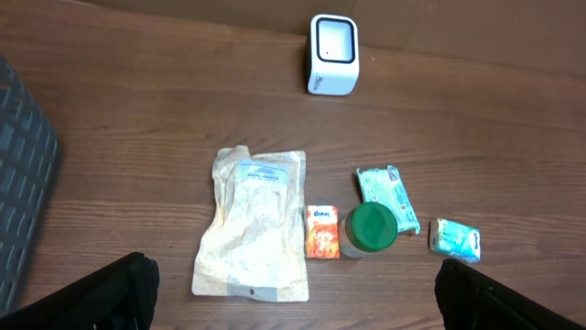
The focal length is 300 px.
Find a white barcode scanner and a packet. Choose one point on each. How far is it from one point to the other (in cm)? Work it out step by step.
White barcode scanner: pixel (332, 40), depth ≈ 52.9 cm
Packet: pixel (322, 247), depth ≈ 42.8 cm
Offset in the image plane ≈ 34.2 cm
Depth offset = 52.9 - 42.8 = 10.1 cm
Total distance = √(offset in the image plane² + depth offset²) = √(34.2² + 10.1²) = 35.7 cm
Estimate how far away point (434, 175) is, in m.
0.550
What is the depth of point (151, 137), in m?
0.472
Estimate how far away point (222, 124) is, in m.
0.507
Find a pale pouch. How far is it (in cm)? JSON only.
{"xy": [251, 258], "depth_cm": 40.4}
